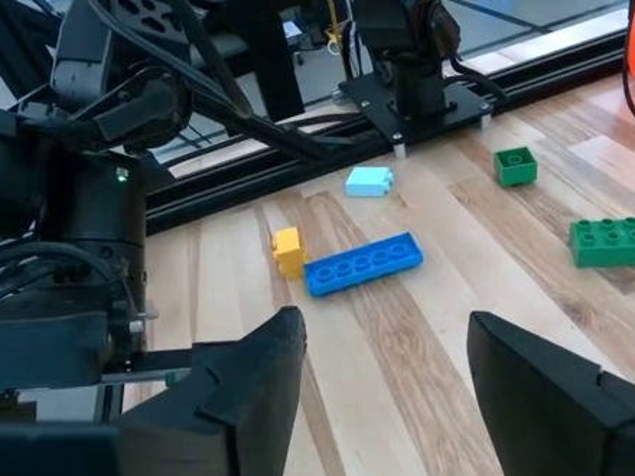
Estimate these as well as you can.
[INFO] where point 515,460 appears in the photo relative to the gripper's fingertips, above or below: below
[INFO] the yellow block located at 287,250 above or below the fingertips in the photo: above
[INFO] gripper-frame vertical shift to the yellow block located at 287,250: down 8.4 centimeters
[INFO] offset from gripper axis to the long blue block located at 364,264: right 0.7 centimeters and down 9.2 centimeters
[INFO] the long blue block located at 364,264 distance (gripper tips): 27.8 centimeters
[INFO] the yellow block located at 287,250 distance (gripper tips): 29.0 centimeters
